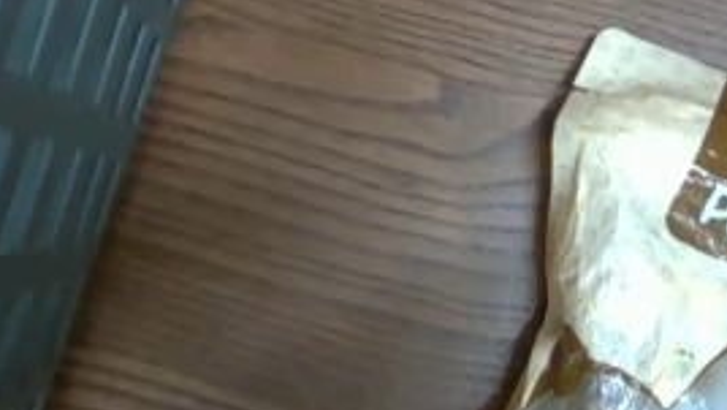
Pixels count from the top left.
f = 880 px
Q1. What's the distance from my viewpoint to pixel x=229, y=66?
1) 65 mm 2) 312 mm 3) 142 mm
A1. 2

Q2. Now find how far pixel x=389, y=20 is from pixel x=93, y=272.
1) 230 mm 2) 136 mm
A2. 2

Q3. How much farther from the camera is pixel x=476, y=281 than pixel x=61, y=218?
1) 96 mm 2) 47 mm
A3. 2

